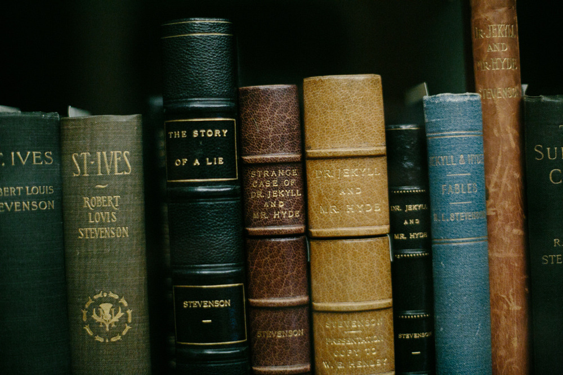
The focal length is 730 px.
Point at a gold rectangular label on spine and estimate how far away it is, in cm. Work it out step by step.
Location: (201, 150)
Edges: (166, 150), (236, 149)
Apparent span = √((236 - 166)² + (150 - 149)²) = 70 px
Real span ≈ 3.1 cm
Depth = focal length · real span / apparent span = 730 · 3.1 / 70 = 32.3 cm
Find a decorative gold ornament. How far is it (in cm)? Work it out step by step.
Location: (106, 317)
Edges: (92, 296), (121, 339)
Apparent span = √((121 - 92)² + (339 - 296)²) = 52 px
Real span ≈ 2.3 cm
Depth = focal length · real span / apparent span = 730 · 2.3 / 52 = 32.3 cm
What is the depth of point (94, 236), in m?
0.323
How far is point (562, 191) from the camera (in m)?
0.330
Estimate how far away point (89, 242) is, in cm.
32.3
